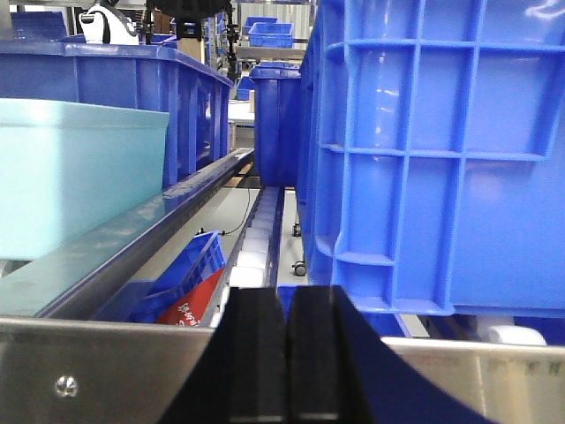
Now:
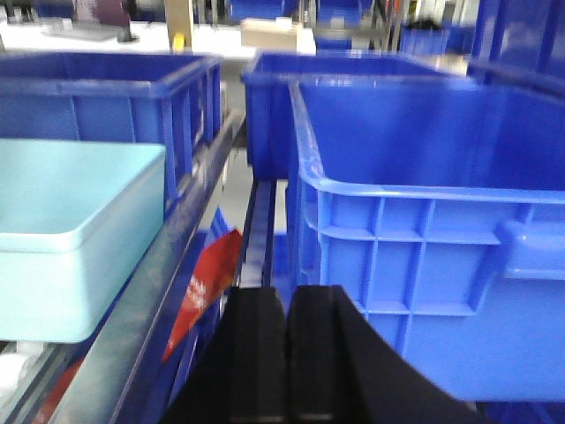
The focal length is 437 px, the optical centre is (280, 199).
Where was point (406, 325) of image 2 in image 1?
[457, 177]
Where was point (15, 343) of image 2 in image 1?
out of view
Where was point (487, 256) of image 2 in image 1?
[557, 73]
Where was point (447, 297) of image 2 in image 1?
[509, 138]
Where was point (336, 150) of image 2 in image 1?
hidden
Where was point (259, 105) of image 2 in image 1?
[268, 104]
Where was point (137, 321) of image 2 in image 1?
[118, 235]
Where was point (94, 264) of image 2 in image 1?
[74, 161]
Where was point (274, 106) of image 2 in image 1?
[284, 104]
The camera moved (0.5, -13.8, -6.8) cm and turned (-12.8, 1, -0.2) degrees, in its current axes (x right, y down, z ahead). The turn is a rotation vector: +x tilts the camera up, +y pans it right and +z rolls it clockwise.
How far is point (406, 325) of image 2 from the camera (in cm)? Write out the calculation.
Same point in image 1: (457, 177)
Lens distortion: small
With the camera's turn undone = (457, 177) rotated by (12.8, -1, 0.2) degrees = (455, 77)
Shift in y = 77 - 325 = -248 px
Pixels from centre = 77 - 199 = -122 px
Depth = (focal length × move down - pixels from centre × move ahead) / shift = (437 × (-13.8) - (-122) × (-6.8)) / (-248) = (-6030.6 - 829.6) / (-248) = -6860.2 / (-248) = 27.7 cm
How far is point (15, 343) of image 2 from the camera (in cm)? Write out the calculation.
Same point in image 1: out of view, so can't triangulate
Estimated depth ≈ 34.2 cm
